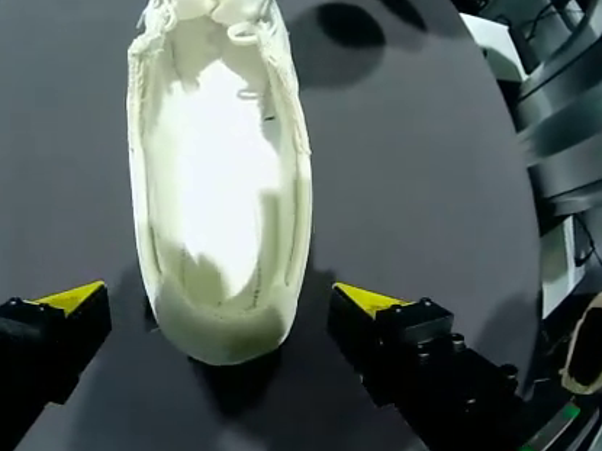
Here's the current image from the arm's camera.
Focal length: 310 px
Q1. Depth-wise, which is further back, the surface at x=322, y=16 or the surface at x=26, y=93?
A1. the surface at x=322, y=16

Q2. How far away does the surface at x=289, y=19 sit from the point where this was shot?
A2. ~23.4 cm

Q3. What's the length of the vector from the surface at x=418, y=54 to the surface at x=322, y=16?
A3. ~10.7 cm

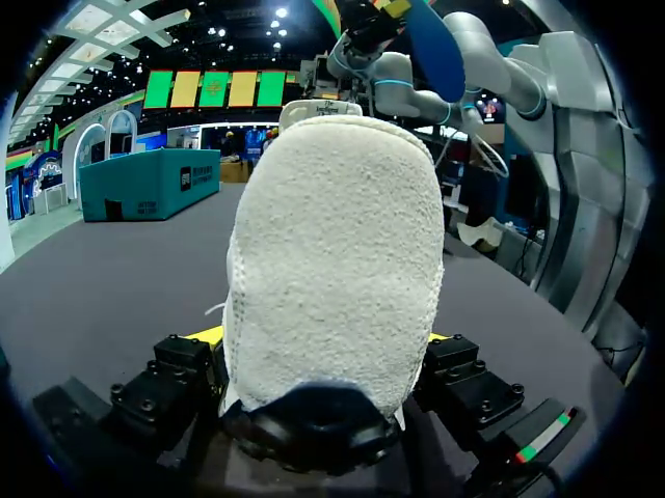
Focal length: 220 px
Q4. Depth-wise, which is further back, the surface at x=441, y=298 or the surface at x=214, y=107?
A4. the surface at x=214, y=107

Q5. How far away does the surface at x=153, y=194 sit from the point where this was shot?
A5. ~31.8 cm

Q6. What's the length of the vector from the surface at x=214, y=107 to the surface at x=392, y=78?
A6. ~552.8 cm

